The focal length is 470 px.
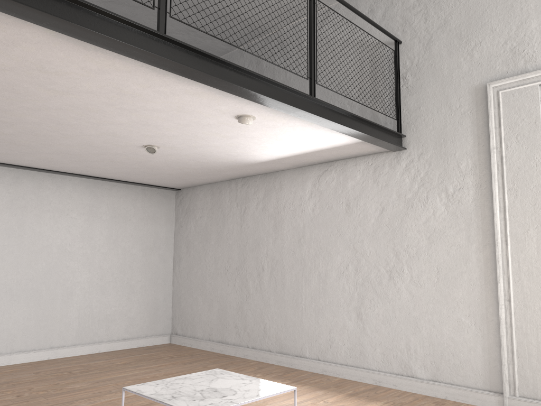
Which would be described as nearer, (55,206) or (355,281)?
(355,281)

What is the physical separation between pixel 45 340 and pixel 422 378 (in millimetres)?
4674

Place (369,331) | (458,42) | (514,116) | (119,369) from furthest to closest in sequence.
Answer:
(119,369)
(369,331)
(458,42)
(514,116)

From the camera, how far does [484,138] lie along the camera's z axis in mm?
4381

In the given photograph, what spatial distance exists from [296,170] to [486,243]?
2486 millimetres

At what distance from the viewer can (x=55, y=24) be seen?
2.39 m

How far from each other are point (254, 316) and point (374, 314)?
5.99 feet

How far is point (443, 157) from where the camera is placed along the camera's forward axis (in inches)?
183

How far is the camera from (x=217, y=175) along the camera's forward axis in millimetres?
6460

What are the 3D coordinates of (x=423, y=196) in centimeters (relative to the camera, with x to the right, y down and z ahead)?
(155, -11, 475)

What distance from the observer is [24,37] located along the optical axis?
2565 millimetres

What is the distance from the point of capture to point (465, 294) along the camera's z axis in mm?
4372

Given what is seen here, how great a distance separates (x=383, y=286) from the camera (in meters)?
4.96

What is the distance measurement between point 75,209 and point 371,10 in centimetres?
465

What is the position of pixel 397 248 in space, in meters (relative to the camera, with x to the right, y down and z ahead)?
(1.32, 0.43, 4.90)

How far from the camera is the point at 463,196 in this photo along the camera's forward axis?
4472mm

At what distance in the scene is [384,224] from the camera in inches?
198

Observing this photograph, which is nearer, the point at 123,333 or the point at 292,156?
the point at 292,156

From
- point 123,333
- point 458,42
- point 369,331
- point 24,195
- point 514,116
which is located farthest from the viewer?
point 123,333

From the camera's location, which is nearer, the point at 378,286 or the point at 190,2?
the point at 378,286

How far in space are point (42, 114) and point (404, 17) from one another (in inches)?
149

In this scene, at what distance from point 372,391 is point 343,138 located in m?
2.51

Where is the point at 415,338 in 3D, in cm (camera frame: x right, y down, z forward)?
(144, 131, 466)
